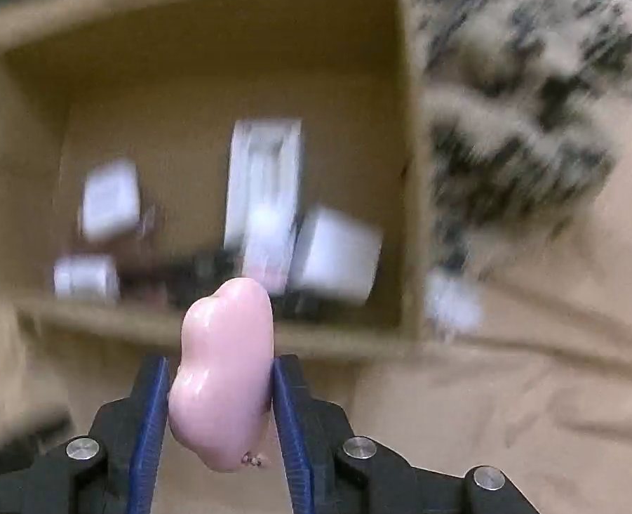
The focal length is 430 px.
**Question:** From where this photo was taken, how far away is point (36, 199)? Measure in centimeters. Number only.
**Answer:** 28.9

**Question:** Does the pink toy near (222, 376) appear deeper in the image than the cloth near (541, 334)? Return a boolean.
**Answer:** False

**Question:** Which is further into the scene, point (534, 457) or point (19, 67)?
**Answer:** point (19, 67)

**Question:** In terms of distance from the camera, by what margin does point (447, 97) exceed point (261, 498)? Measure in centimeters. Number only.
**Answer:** 3.4

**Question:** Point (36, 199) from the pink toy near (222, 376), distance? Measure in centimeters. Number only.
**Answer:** 27.7

